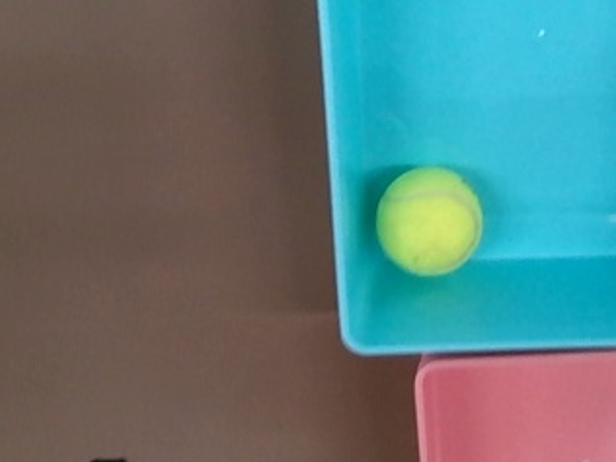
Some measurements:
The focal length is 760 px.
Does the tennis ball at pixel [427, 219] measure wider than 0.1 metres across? No
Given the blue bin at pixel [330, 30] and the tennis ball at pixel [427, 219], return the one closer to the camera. The blue bin
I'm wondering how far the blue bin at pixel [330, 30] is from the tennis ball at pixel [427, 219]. 5.3 inches
